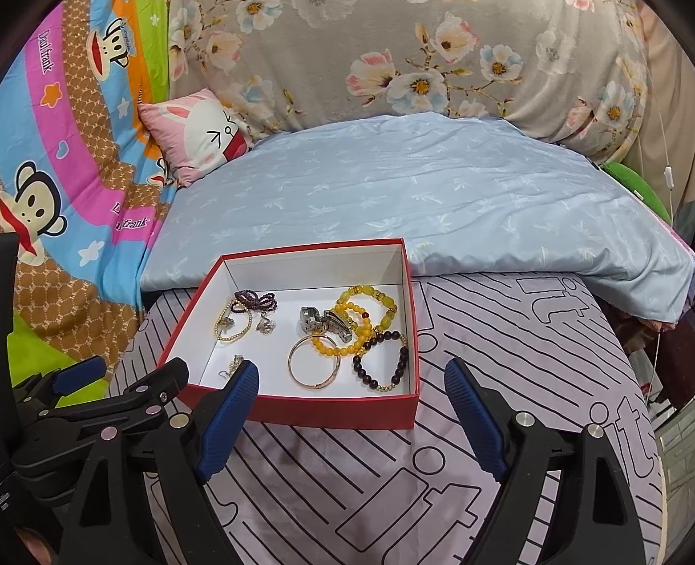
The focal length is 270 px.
Operator: How far apart are the striped sheet at (x=506, y=331) and the point at (x=422, y=502) in real space, point to point? Roughly is fine.
Robot: Taking depth into account, the striped sheet at (x=506, y=331) and the point at (x=422, y=502) are 7 inches apart.
Operator: Find the depth of the point at (x=386, y=64). Roughly is fine.
Robot: The range from the camera to the point at (x=386, y=64) is 29 inches.
Operator: Estimate the depth separation of the striped sheet at (x=506, y=331) relative to the point at (x=422, y=502). Roughly is fine.
Robot: The depth of the striped sheet at (x=506, y=331) exceeds that of the point at (x=422, y=502) by 4 inches.
Operator: What's the camera depth reading for the point at (x=503, y=302)? Roughly is fine.
Robot: The z-distance from the camera to the point at (x=503, y=302) is 11 inches.
Operator: Which is the closer of the two, the point at (x=159, y=155) or the point at (x=166, y=321)?
Robot: Of the point at (x=166, y=321) and the point at (x=159, y=155), the one nearer the lens is the point at (x=166, y=321).
